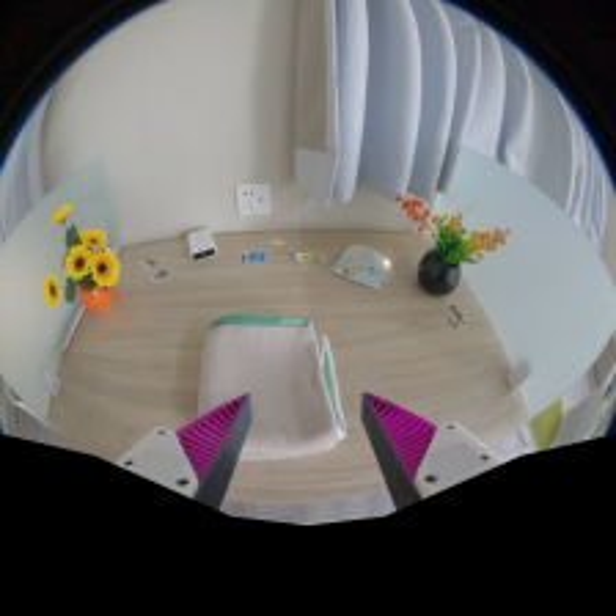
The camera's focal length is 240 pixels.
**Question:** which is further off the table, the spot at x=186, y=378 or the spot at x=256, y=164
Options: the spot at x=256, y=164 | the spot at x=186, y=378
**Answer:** the spot at x=256, y=164

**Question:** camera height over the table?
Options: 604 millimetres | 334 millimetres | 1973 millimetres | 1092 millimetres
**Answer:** 334 millimetres

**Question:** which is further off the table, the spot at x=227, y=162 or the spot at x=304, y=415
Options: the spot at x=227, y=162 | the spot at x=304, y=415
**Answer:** the spot at x=227, y=162

